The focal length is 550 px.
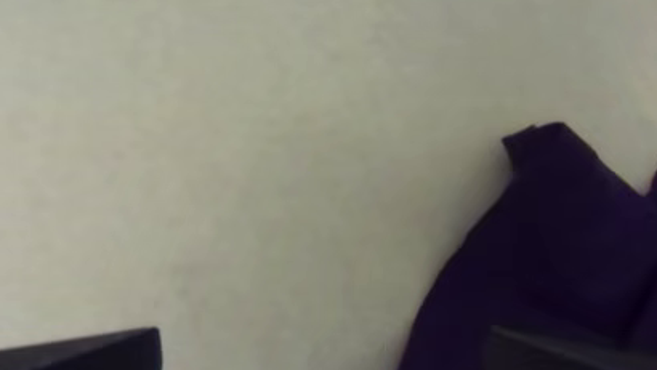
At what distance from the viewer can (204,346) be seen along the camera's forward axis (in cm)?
22.9

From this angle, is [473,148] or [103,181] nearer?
[103,181]

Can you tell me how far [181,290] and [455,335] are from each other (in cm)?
12.6

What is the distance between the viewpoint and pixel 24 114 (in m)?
0.24

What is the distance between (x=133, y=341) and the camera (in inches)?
3.58

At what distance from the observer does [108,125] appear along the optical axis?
0.25m

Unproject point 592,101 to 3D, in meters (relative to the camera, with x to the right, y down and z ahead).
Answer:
(0.172, -0.056, 0.331)

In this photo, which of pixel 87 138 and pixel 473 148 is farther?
pixel 473 148

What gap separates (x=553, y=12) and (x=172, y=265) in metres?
0.30

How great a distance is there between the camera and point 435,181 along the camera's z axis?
282mm

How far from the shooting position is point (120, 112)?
0.25m

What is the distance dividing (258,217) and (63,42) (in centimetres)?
13.9

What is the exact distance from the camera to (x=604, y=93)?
337mm

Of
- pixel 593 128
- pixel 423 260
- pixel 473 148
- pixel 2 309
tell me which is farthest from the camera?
pixel 593 128

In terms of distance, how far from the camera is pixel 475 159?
0.960 ft

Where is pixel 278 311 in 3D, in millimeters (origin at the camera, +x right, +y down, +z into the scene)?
(-22, 56, 242)

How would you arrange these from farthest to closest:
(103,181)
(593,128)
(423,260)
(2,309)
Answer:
(593,128)
(423,260)
(103,181)
(2,309)

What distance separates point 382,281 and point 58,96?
7.21 inches

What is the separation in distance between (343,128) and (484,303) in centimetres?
11.1

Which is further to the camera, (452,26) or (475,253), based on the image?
(452,26)

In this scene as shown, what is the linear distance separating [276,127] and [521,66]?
0.529 feet

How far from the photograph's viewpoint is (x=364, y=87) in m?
0.29

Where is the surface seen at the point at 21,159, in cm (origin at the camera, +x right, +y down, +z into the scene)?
(-14.6, -1.3, 23.5)
